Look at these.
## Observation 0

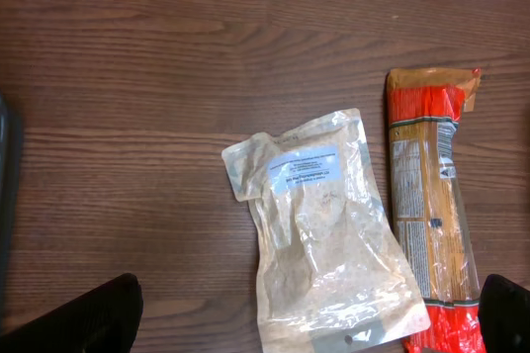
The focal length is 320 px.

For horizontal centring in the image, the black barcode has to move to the left.
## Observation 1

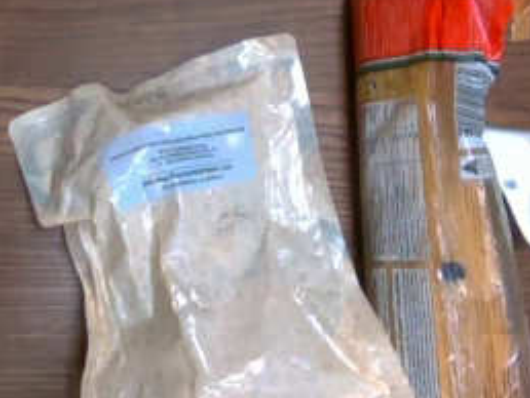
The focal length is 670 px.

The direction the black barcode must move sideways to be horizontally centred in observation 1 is left.
